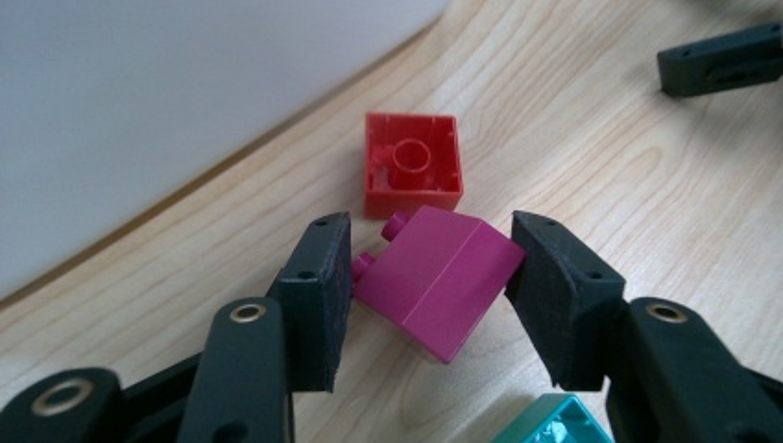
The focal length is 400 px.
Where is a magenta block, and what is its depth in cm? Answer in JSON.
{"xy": [438, 277], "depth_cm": 8.9}
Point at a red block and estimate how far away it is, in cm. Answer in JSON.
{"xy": [412, 165], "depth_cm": 13.4}
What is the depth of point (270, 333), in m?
0.064
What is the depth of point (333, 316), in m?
0.080
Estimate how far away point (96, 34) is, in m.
0.078
